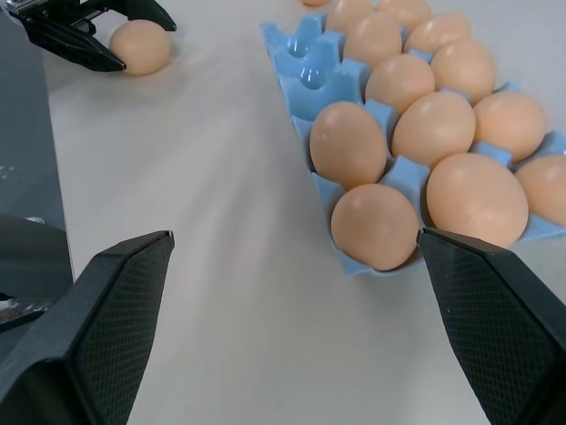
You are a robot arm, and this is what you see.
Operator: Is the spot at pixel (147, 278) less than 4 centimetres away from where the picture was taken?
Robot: no
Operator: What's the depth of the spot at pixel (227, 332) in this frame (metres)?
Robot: 0.171 metres
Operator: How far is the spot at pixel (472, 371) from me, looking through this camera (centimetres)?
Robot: 7.6 centimetres
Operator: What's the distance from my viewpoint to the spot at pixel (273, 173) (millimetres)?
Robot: 233 millimetres
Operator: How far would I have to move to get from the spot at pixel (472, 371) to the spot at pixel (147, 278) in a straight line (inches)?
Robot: 2.9 inches
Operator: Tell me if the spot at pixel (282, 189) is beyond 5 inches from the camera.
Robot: yes
